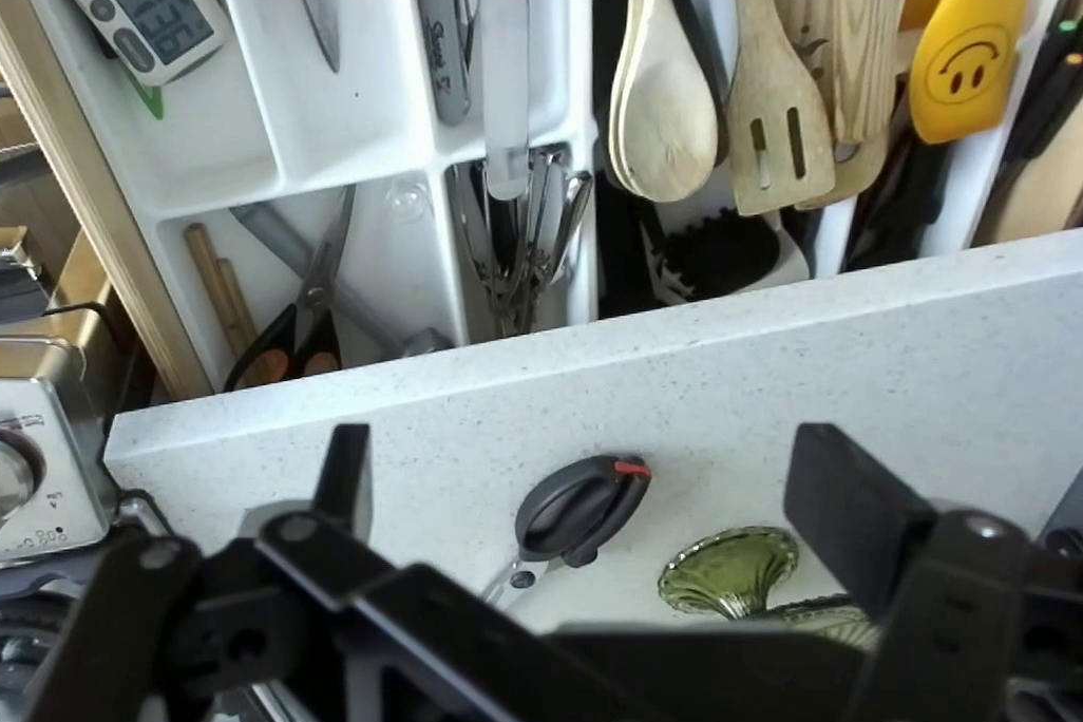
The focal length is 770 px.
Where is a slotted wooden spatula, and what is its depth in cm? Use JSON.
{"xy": [779, 145], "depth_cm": 47.6}
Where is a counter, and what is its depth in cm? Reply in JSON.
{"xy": [425, 452], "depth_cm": 48.6}
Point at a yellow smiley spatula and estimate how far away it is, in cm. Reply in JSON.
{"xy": [967, 64], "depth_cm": 46.2}
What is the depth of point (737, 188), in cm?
49.9
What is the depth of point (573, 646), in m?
0.093
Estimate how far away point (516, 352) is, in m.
0.469
